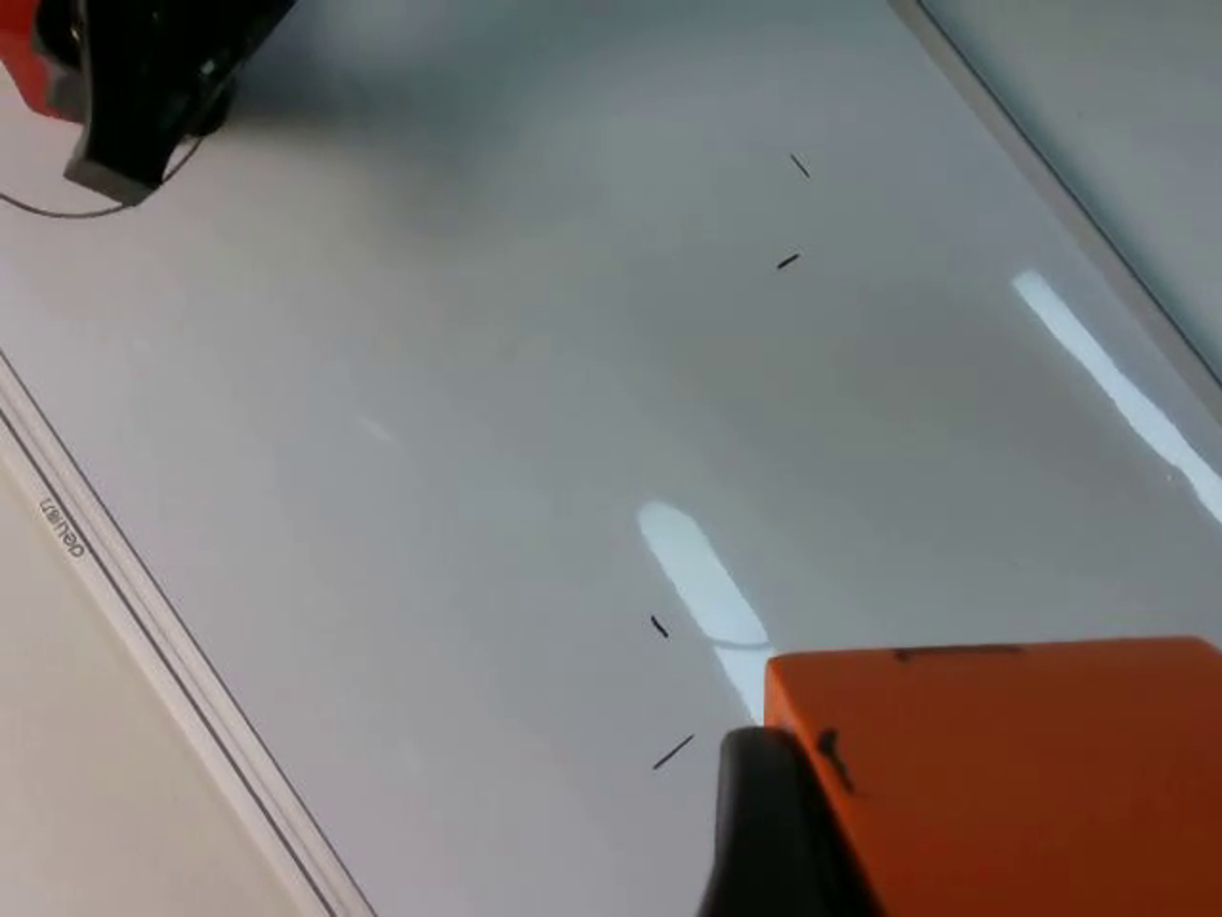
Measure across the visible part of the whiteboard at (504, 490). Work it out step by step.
Actual size ≈ 36.0 cm
Opposite edges: (224, 678), (1005, 157)
Size in pixels = √((1005 - 224)² + (678 - 157)²) = 939 px
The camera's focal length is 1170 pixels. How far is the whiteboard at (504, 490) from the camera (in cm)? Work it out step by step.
Distance = focal length × actual size / size in pixels = 1170 × 36.0 / 939 = 44.9 cm
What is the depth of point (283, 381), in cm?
40.5
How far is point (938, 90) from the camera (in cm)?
48.5
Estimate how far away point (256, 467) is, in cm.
39.6
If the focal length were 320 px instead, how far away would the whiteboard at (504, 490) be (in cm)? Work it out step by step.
Distance = focal length × actual size / size in pixels = 320 × 36.0 / 939 = 12.3 cm
